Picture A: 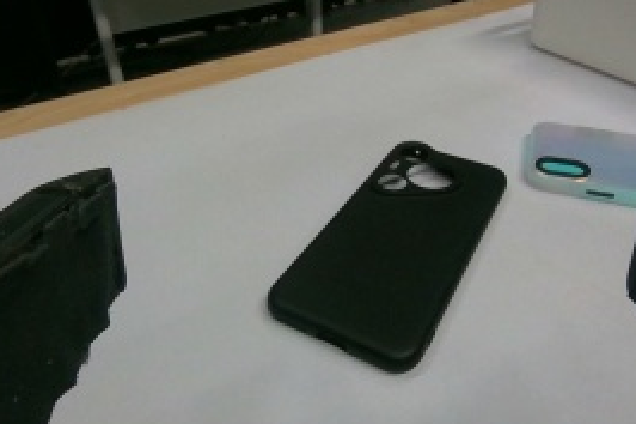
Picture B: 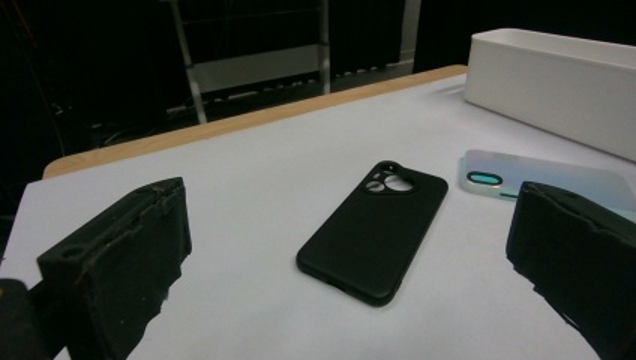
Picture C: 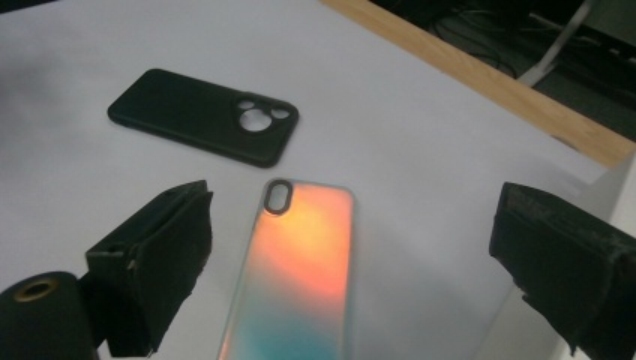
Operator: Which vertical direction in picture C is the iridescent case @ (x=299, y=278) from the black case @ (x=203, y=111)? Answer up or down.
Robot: Down
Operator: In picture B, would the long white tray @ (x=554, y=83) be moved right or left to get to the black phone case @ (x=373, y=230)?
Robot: Left
